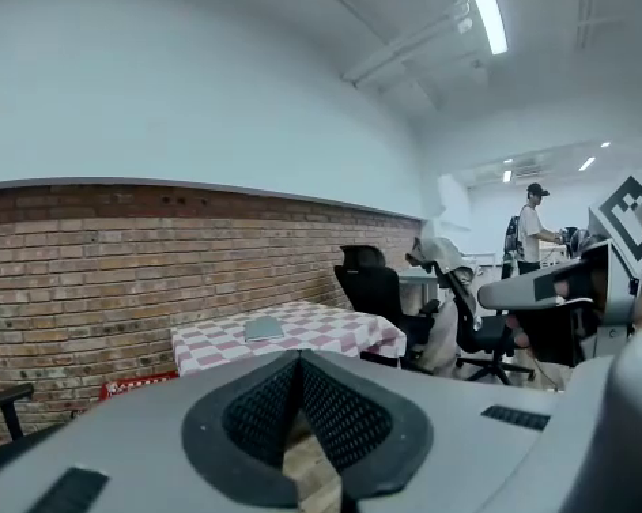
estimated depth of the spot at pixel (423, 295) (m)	2.87
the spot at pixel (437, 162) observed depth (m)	2.80
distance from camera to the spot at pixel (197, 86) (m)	0.76
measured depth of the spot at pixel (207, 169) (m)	0.83
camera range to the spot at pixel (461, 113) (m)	2.44
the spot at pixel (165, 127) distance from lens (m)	0.67
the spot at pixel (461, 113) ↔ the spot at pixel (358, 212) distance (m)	2.57
